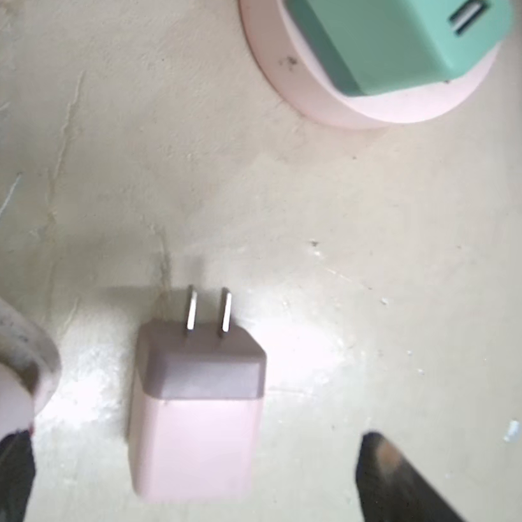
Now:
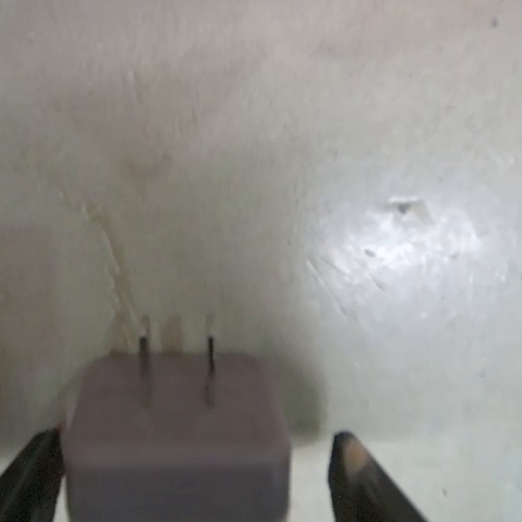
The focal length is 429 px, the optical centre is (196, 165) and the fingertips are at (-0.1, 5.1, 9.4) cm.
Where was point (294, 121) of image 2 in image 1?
[265, 191]
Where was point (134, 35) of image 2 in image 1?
[194, 136]
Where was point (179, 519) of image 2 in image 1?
[213, 397]
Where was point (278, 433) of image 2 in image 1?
[263, 354]
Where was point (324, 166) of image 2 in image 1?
[278, 216]
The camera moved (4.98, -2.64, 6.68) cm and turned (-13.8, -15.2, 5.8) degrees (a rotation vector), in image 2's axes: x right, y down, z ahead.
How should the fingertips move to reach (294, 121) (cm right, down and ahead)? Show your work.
Same point in image 1: (265, 191)
Lens distortion: small
With the camera's turn undone = (265, 191) rotated by (13.8, 15.2, -5.8) degrees = (390, 70)
Parallax in x = 390 − 294 = 96 px
Pixels from centre = 390 − 196 = 194 px
Depth = (focal length × move right − pixels from centre × move ahead) ÷ parallax = (429 × 4.98 − 194 × 6.68) ÷ 96 = (2136.42 − 1295.92) ÷ 96 = 840.5 ÷ 96 = 8.8 cm
Right of the camera = (x − centre x) × depth ÷ focal length = (294 − 196) × 8.8 ÷ 429 = 2.0 cm
Down from the camera = (y − centre y) × depth ÷ focal length = (121 − 165) × 8.8 ÷ 429 = -0.9 cm
Offset = (right, down, depth) − fingertips = (2.0, -0.9, 8.8) − (-0.1, 5.1, 9.4) = (2.1, -6.0, -0.6) cm
Would closing now pinch that exact spot? no
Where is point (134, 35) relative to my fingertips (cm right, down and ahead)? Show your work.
Same point in image 1: (194, 136)
Lens distortion: small
With the camera's turn undone = (194, 136) rotated by (13.8, 15.2, -5.8) degrees = (305, 19)
Parallax in x = 305 − 134 = 171 px
Pixels from centre = 305 − 196 = 109 px
Depth = (focal length × move right − pixels from centre × move ahead) ÷ parallax = (429 × 4.98 − 109 × 6.68) ÷ 171 = (2136.42 − 728.12) ÷ 171 = 1408.3 ÷ 171 = 8.2 cm
Right of the camera ≈ -1.2 cm
Down from the camera ≈ -2.3 cm
Offset = (right, down, depth) − fingertips = (-1.2, -2.3, 8.2) − (-0.1, 5.1, 9.4) = (-1.1, -7.4, -1.2) cm
Would closing now pinch that exact spot? no
